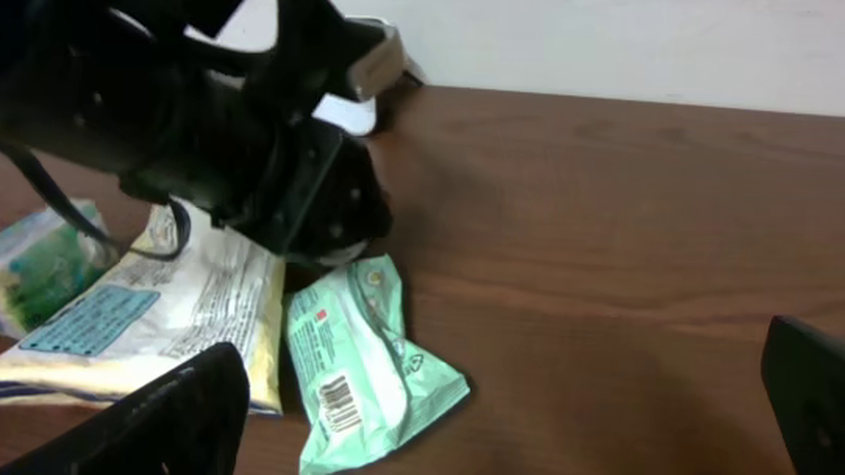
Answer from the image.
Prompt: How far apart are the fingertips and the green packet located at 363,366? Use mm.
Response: 163 mm

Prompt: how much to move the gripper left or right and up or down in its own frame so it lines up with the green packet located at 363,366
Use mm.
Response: 61 mm to the left; 103 mm down

